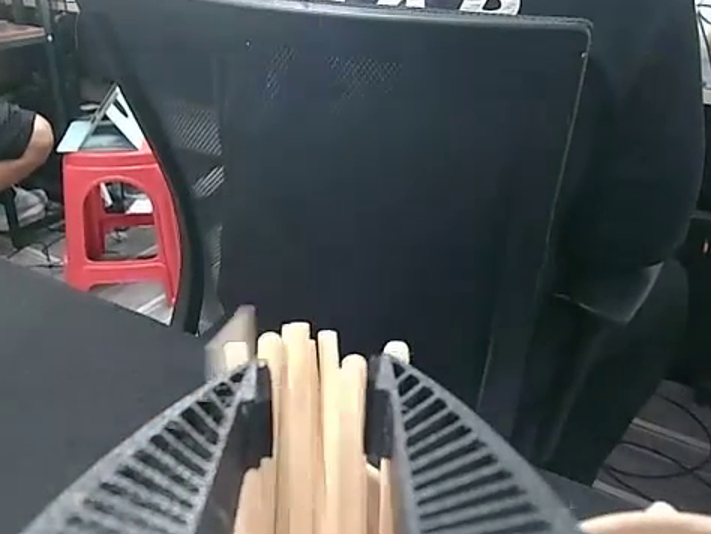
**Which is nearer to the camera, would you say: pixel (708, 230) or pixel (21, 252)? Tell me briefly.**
Measured from the camera, the closer of pixel (708, 230) and pixel (21, 252) is pixel (708, 230).

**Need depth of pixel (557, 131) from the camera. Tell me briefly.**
The camera sees pixel (557, 131) at a depth of 1.6 feet.

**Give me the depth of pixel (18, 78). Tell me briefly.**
Pixel (18, 78) lies at roughly 5.4 feet from the camera.

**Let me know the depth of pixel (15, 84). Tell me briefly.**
Pixel (15, 84) is at a depth of 5.4 feet.

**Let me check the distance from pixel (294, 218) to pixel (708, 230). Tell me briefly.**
The 3D distance between pixel (294, 218) and pixel (708, 230) comes to 3.5 feet.

